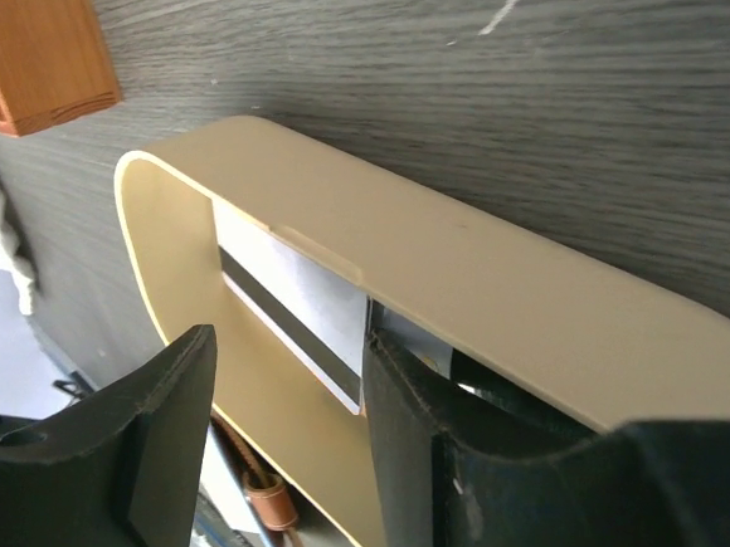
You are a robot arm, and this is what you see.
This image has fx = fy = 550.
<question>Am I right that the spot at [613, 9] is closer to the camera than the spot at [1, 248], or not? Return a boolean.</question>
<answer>true</answer>
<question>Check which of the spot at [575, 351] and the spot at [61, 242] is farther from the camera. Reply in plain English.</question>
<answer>It's the spot at [61, 242].</answer>
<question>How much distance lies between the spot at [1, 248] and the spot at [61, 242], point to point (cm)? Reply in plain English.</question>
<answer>Estimated: 14.7 centimeters.</answer>
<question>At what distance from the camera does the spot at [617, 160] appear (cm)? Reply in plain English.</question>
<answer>Somewhere near 10.4 centimeters.</answer>
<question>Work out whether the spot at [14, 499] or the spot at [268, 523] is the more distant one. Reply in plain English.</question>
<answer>Farther: the spot at [268, 523]</answer>
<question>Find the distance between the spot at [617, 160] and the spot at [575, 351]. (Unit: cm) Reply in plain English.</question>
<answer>About 3.8 centimeters.</answer>
